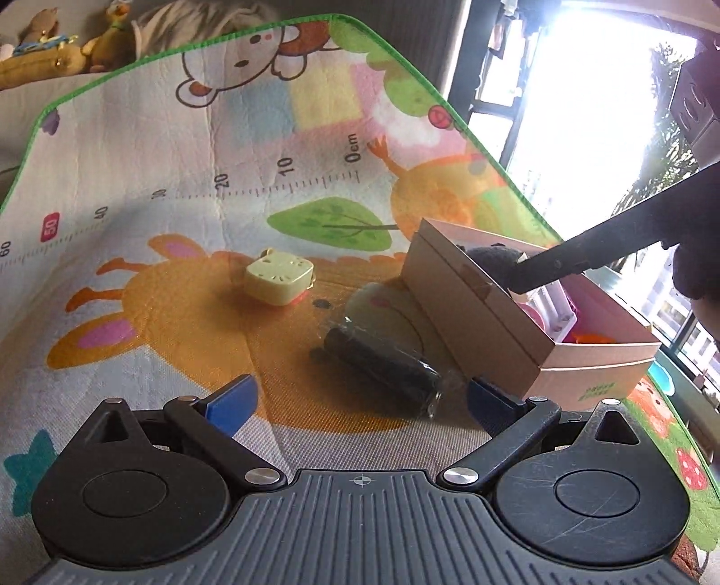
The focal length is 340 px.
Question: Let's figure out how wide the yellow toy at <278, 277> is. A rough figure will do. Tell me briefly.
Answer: Around 5cm, I'd say.

